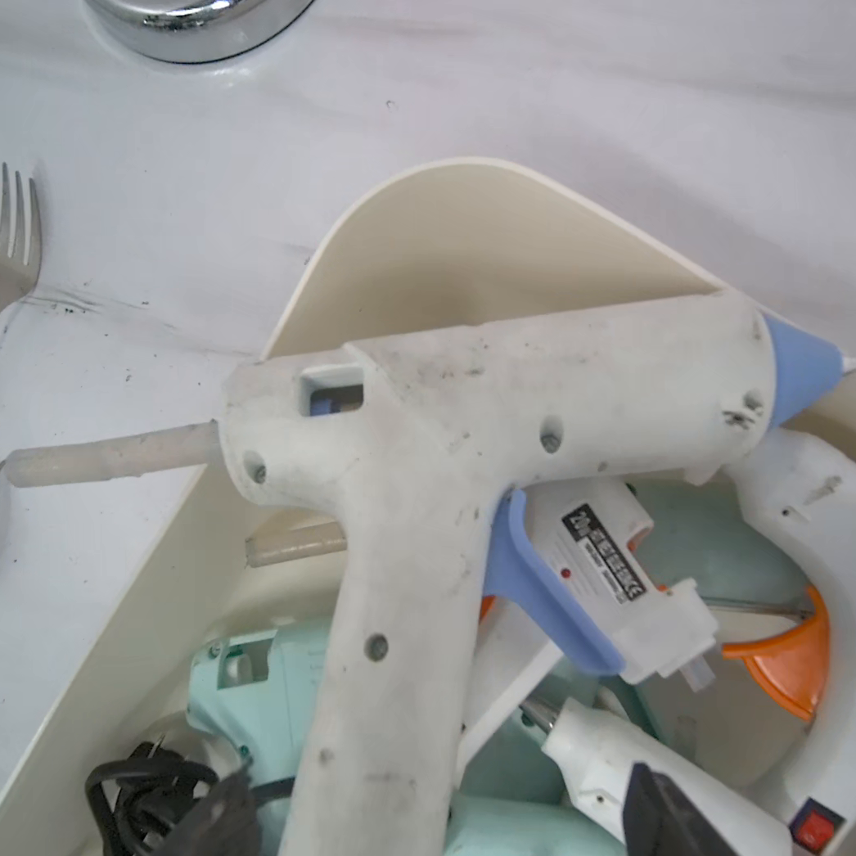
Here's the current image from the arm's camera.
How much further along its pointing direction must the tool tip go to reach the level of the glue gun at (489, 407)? 0.052 m
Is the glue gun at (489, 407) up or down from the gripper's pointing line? up
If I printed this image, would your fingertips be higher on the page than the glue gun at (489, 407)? no
